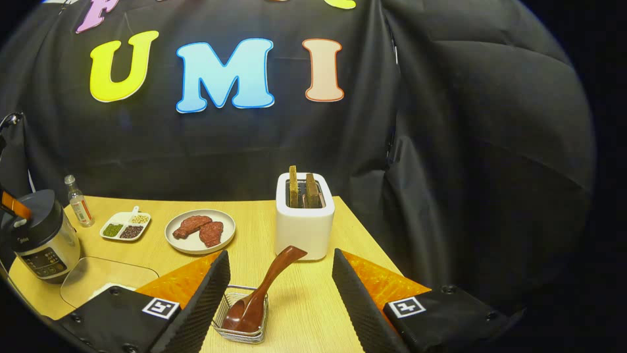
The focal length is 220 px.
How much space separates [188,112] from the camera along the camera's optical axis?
26.43 inches

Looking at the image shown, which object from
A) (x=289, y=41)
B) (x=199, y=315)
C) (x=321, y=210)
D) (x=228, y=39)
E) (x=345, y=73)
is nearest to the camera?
(x=199, y=315)

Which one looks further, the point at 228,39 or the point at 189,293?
the point at 228,39

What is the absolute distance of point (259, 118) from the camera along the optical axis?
0.79m

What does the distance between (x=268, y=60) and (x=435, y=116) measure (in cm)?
72.7

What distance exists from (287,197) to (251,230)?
205 millimetres

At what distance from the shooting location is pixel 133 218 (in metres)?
0.49

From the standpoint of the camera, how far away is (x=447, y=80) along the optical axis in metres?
0.63

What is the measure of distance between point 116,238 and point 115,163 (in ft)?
1.50

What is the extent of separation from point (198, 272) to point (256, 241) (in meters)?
0.47

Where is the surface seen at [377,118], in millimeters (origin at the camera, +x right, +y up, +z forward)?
(310, 297, 921)

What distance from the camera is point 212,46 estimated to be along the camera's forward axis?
23.25 inches

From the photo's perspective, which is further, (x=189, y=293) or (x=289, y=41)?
(x=289, y=41)

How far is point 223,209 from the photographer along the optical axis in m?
0.68

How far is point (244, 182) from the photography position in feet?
2.89

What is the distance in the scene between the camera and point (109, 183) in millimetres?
614

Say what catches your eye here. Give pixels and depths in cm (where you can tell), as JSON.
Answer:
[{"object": "small bottle", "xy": [79, 202]}, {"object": "white toaster", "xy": [304, 222], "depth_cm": 42.1}, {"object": "wire chopstick holder", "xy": [243, 321]}, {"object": "cooker", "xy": [39, 238]}]

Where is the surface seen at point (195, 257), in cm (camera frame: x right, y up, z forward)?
(-28.4, -23.7, 42.8)
